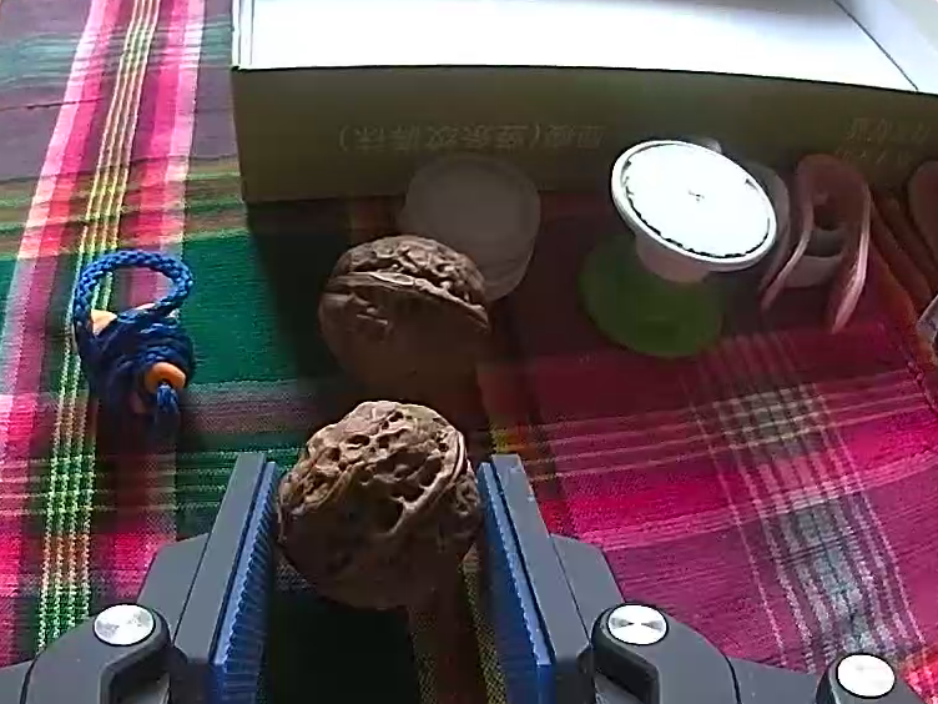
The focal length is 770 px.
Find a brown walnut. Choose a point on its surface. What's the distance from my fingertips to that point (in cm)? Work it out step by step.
Where the fingertips would meet: pixel (375, 483), depth ≈ 13.1 cm
Brown walnut: pixel (379, 502), depth ≈ 10.2 cm
Ahead = object depth - fingertip depth = 10.2 - 13.1 = -2.9 cm
Right of the fingertips ≈ 0.1 cm
Down from the fingertips ≈ -0.5 cm
Distance = sqrt(ahead^2 + right^2 + down^2) = sqrt((-2.9)^2 + 0.1^2 + (-0.5)^2) = 2.9 cm
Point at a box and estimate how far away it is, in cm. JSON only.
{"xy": [539, 11], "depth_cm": 23.2}
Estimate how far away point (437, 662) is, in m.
0.110
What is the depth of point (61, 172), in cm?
17.8
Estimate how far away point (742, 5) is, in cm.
25.0
